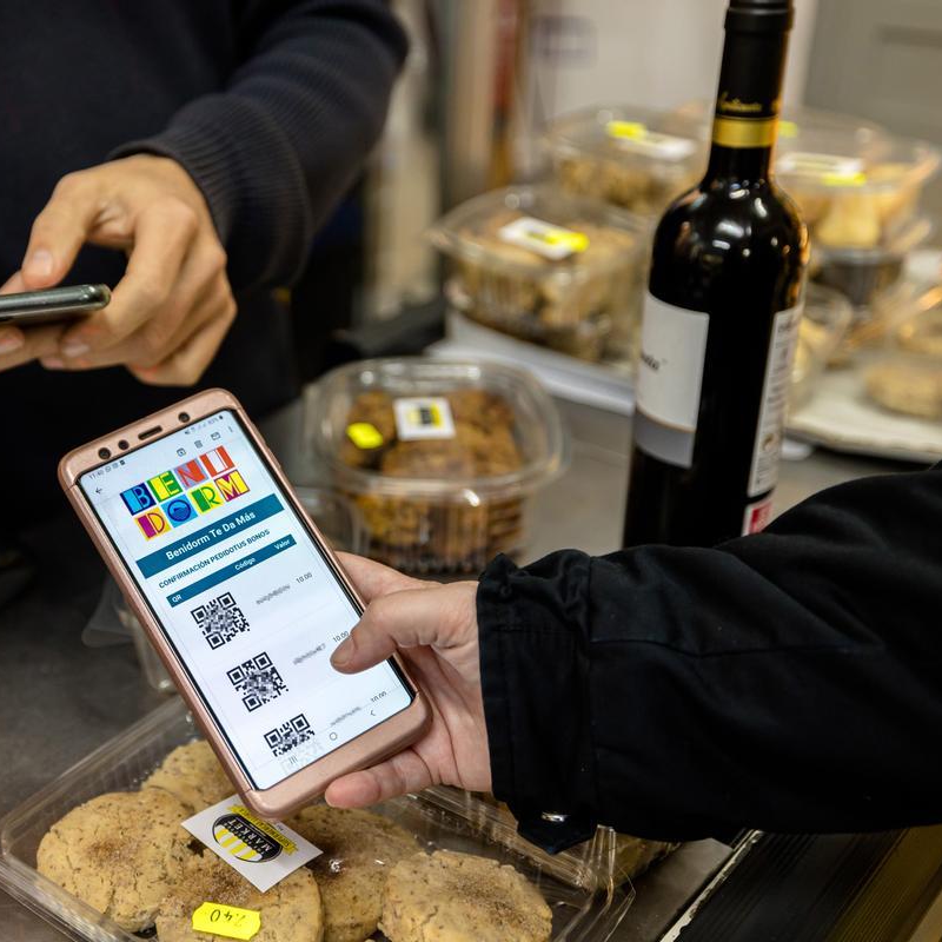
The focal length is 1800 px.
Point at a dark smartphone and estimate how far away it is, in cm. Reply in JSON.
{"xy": [21, 309], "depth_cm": 74.8}
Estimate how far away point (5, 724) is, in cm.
82.3
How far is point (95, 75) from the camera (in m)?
0.941
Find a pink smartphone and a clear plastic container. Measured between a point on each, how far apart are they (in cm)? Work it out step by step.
Pink smartphone: at (240, 597), depth ≈ 73.4 cm
Clear plastic container: at (444, 465), depth ≈ 92.9 cm
Gap in the image plane ≈ 11.3 cm
Depth gap = 92.9 − 73.4 = 19.5 cm
Straight-line distance = √(gap in the image plane² + depth gap²) = √(11.3² + 19.5²) = 22.5 cm
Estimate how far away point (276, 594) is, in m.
0.737
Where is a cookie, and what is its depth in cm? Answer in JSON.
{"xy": [119, 854], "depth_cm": 69.9}
